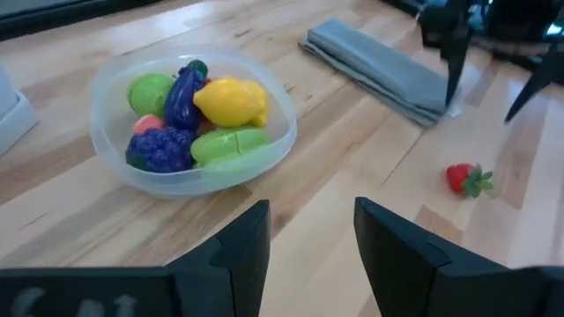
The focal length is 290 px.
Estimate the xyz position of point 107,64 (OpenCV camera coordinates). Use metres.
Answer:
(-0.218, -0.119, 0.347)

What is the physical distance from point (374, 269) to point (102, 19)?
49.0 cm

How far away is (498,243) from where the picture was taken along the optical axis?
27.9 cm

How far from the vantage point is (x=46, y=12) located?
0.36m

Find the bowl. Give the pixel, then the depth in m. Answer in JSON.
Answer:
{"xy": [195, 132], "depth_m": 0.260}

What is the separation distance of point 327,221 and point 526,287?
22.9 cm

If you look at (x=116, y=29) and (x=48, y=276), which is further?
(x=116, y=29)

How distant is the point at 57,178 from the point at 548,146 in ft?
1.91

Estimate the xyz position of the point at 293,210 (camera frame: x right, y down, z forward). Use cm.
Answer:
(0.8, 4.5, 26.5)

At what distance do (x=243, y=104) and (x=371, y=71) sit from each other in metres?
0.23

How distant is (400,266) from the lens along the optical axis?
0.07 m

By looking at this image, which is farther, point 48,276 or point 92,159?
point 92,159

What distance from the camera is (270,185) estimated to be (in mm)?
278

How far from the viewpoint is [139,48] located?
14.83 inches

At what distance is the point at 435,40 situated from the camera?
0.36 metres

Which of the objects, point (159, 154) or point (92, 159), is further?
point (92, 159)

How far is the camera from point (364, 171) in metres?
0.31

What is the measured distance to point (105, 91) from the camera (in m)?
0.26
